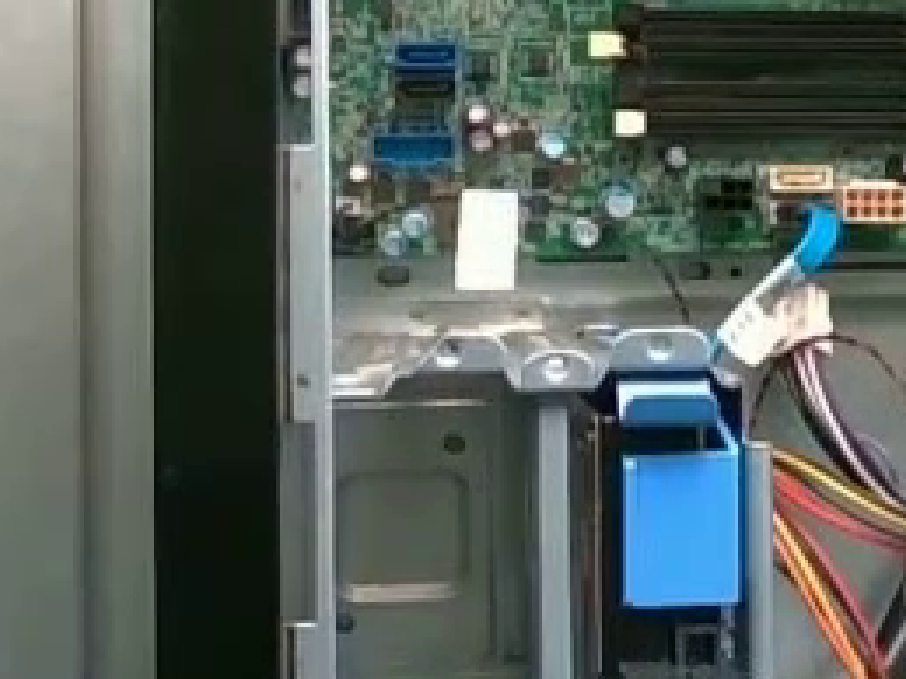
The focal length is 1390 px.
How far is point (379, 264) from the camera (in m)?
0.374
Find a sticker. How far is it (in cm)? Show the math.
Location: (484, 264)
Endpoints: (483, 290), (492, 189)
Size in pixels = √((492 - 483)² + (290 - 189)²) = 101 px
Real size ≈ 2.4 cm
Depth = focal length · real size / size in pixels = 1390 · 2.4 / 101 = 33.0 cm
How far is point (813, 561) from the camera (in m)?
0.328
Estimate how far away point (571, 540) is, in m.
0.244
